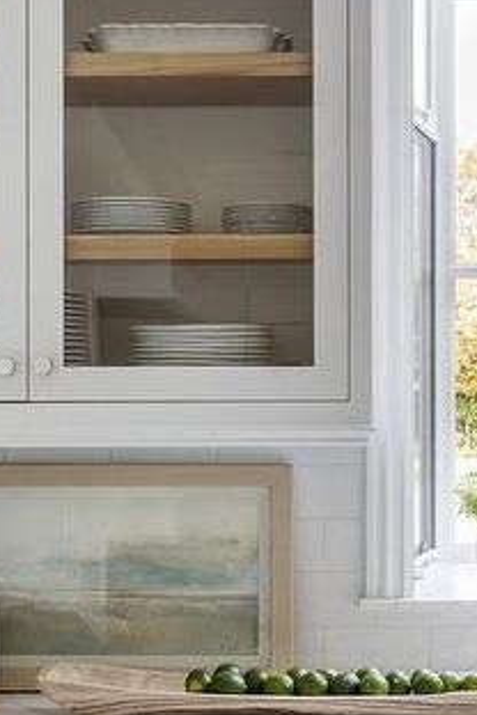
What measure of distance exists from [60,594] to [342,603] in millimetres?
488

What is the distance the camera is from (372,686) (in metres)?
1.93

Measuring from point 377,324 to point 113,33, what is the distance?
67 centimetres

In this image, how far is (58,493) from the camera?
215 centimetres

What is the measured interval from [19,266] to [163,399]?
28 cm

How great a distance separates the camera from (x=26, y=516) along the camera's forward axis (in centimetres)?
215

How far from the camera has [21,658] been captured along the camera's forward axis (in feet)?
6.98

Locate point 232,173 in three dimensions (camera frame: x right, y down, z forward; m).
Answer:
(-0.01, -0.27, 1.84)

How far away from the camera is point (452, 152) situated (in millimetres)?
2459

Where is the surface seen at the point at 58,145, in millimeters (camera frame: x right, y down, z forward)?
(-261, -307, 1827)

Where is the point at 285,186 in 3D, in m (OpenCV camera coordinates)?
(0.07, -0.25, 1.83)

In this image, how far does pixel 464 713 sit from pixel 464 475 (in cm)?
66

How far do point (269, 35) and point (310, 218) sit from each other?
276mm

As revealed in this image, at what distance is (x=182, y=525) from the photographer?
2146mm

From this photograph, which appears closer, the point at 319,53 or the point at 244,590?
the point at 319,53

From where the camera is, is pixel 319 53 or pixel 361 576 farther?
pixel 361 576

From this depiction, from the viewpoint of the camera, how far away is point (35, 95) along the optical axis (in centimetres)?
183

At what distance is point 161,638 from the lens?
2.13 m

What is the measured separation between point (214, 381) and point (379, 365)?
0.45m

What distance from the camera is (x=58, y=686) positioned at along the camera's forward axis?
192 cm

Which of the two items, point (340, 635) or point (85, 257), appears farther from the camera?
point (340, 635)
